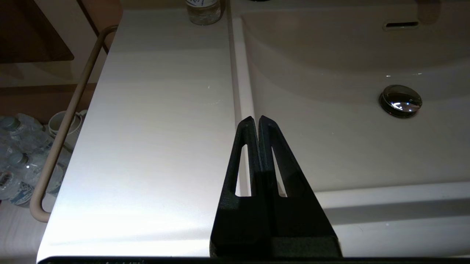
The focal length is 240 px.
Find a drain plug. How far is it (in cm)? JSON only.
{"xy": [400, 101], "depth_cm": 41.8}
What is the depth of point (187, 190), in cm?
27.9
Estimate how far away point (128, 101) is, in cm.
35.7
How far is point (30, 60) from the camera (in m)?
0.57
